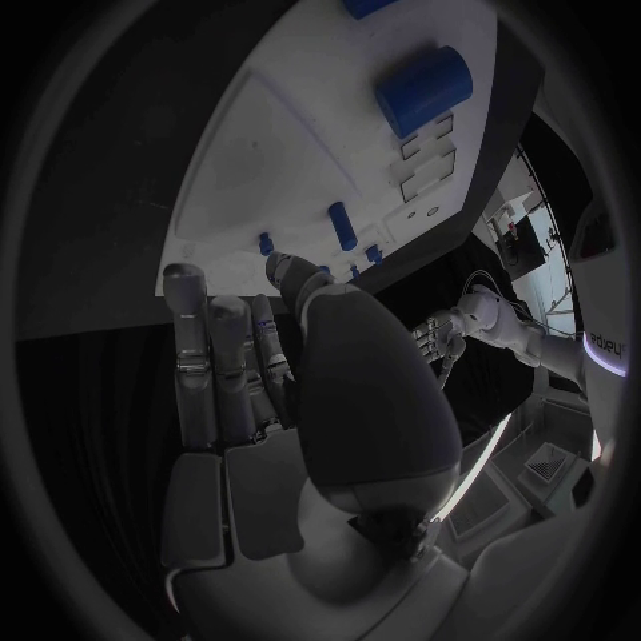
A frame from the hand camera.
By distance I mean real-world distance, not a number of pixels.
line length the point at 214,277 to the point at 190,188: 11.9 centimeters
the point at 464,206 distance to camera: 26.8 centimeters
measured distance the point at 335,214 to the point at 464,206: 32.9 centimeters
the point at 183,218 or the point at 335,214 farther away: The point at 335,214
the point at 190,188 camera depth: 8.4 centimeters
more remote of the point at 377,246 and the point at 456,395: The point at 456,395
